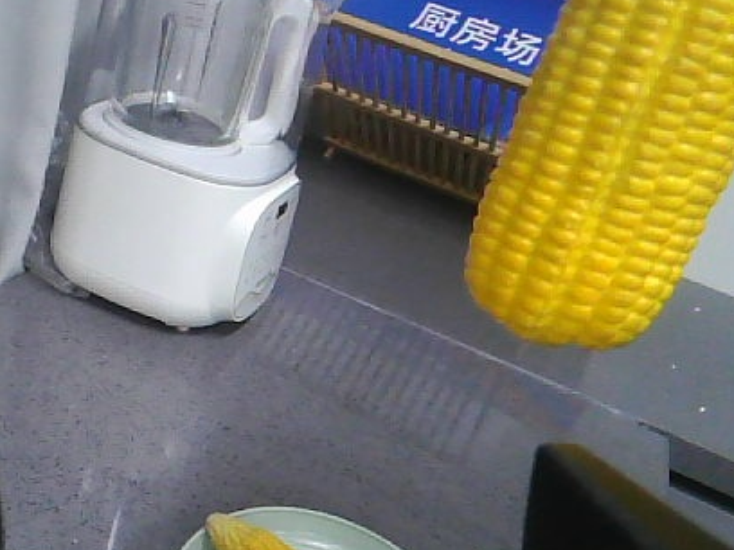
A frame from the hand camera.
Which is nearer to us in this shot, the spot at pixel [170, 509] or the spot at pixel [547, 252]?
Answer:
the spot at pixel [547, 252]
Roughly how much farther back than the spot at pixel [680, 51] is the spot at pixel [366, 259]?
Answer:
38.9 inches
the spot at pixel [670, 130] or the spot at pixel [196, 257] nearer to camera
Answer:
the spot at pixel [670, 130]
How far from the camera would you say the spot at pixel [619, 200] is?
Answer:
7.1 inches
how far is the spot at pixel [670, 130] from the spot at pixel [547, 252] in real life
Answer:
1.3 inches
